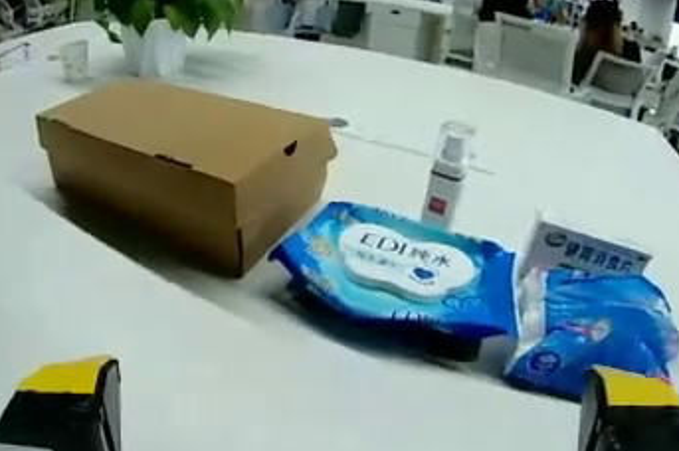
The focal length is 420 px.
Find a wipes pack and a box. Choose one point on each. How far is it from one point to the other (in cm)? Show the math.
Wipes pack: at (379, 268), depth ~ 30.4 cm
Box: at (212, 171), depth ~ 29.4 cm
Gap in the image plane ~ 14.1 cm
Depth gap = 30.4 - 29.4 = 1.0 cm
Total distance = sqrt(gap in the image plane**2 + depth gap**2) = sqrt(14.1**2 + 1.0**2) = 14.1 cm
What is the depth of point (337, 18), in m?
4.81
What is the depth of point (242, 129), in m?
0.36
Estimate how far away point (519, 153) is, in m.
0.62
